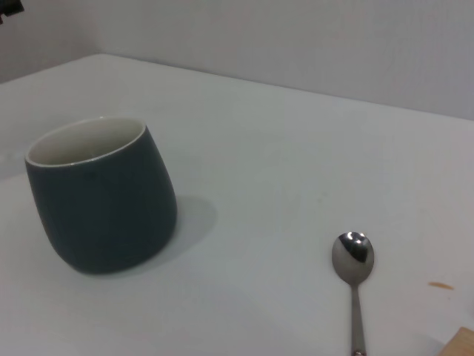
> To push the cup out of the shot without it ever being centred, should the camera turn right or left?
right
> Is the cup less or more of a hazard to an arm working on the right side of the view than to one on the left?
less
